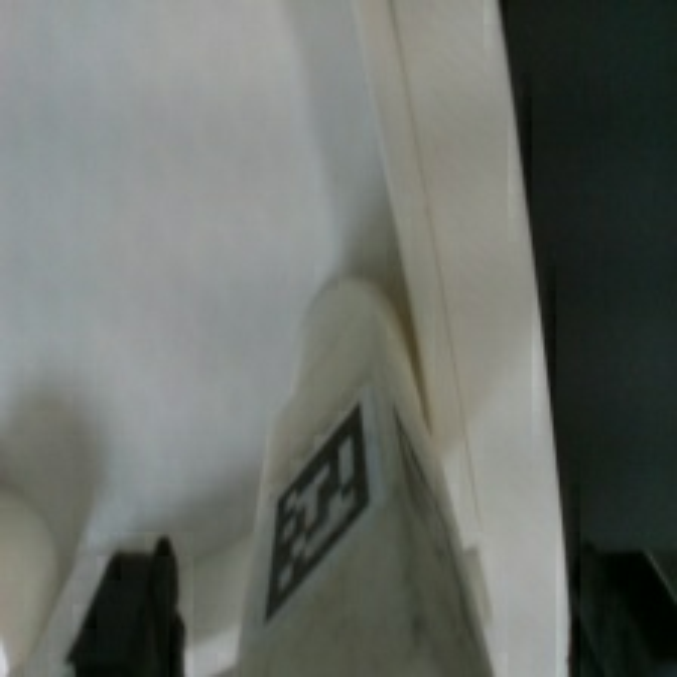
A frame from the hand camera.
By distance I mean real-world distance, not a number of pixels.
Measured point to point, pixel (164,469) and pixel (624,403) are 0.141m apart.
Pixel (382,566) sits 0.061m from the camera.
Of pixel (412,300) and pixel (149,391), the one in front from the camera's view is pixel (412,300).
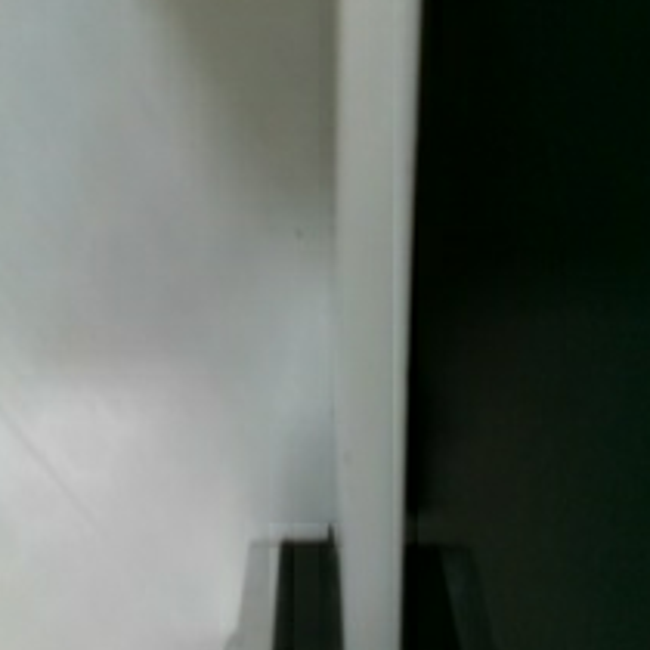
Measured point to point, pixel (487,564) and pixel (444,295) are 0.027m apart.
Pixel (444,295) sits 0.066m from the camera.
